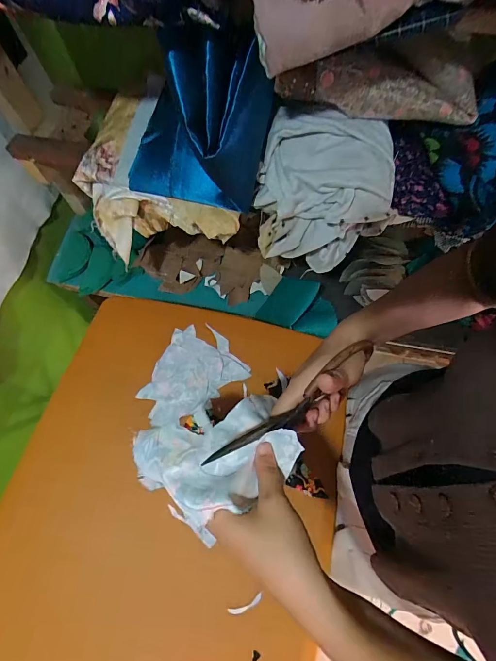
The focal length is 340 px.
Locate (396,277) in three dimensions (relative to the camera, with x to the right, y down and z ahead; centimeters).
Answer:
(30.7, -11.0, 70.8)

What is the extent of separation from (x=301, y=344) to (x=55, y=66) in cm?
79.6

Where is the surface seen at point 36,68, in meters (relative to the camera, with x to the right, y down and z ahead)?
(-0.441, -0.546, 0.715)

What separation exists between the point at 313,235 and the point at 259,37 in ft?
0.808

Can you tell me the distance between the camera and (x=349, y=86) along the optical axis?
40.7 cm

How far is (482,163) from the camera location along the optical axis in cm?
42.8

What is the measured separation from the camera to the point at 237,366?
58.5cm

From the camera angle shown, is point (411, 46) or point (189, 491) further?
point (411, 46)

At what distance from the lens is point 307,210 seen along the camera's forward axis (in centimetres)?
47.5

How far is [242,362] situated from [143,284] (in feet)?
1.052

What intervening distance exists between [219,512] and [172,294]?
56.0 centimetres

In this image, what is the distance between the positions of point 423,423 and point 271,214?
0.370 metres

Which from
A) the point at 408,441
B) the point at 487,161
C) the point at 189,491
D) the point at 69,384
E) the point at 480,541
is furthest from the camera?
the point at 69,384

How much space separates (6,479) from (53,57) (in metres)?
0.966

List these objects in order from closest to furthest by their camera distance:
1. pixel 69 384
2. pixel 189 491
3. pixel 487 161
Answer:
1. pixel 189 491
2. pixel 487 161
3. pixel 69 384

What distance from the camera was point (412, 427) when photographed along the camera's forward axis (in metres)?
0.299

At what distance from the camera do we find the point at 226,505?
25.9 cm

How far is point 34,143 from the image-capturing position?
1.968 ft

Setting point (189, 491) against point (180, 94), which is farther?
point (180, 94)

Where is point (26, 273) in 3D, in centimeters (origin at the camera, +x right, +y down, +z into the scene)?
(-50.4, -13.0, 78.3)

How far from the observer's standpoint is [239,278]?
752 millimetres

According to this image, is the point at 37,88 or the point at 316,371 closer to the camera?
the point at 316,371

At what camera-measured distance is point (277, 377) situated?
0.577 metres
